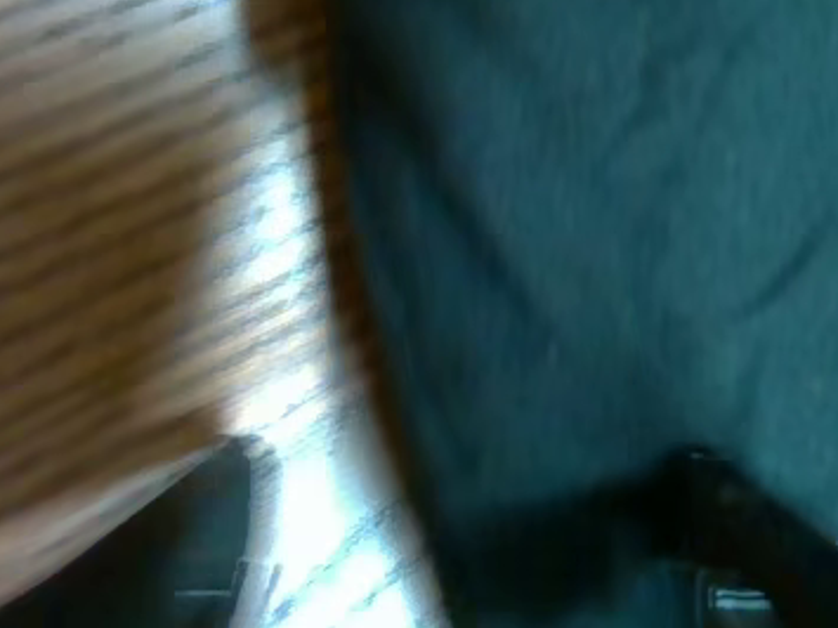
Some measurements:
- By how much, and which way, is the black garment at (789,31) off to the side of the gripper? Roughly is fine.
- Right: 2 inches.
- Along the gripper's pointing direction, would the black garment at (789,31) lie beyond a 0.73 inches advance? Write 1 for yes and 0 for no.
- 1
